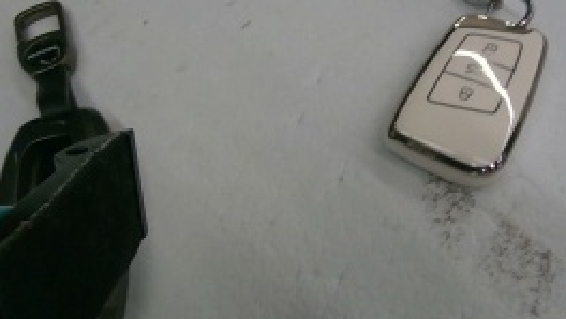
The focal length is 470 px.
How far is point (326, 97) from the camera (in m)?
0.18
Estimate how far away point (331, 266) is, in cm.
14.8
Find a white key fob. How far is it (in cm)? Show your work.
Pixel: (462, 112)
Edge pixels: (423, 71), (522, 120)
Apparent size = √((522 - 423)² + (120 - 71)²) = 110 px
Physical size ≈ 3.7 cm
Distance = focal length × physical size / apparent size = 470 × 3.7 / 110 = 15.8 cm
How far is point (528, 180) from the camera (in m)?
0.16
